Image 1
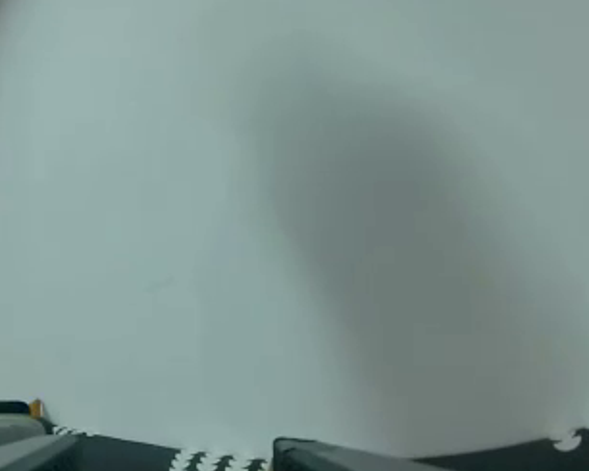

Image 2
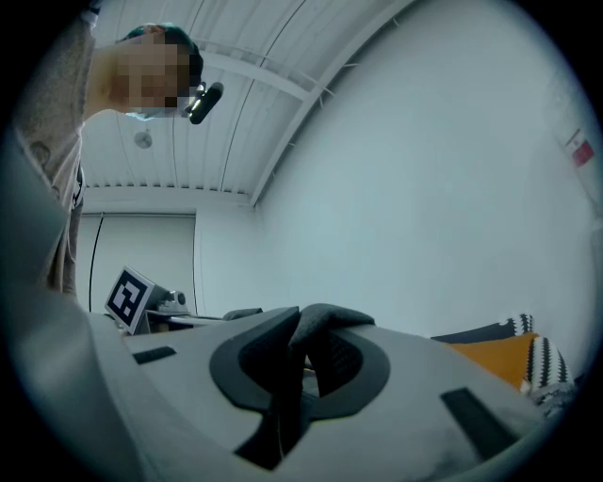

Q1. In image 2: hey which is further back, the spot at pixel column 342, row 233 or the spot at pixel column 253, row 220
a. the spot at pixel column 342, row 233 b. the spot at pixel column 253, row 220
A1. b

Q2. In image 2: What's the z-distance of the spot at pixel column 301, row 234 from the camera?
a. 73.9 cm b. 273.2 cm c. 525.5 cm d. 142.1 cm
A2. d

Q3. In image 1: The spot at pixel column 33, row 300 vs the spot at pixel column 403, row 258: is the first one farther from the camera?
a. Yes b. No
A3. a

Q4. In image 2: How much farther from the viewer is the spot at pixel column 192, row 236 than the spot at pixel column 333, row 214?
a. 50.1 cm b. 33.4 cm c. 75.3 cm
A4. c

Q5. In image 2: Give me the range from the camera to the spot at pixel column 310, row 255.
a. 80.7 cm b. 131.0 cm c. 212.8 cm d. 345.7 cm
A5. b

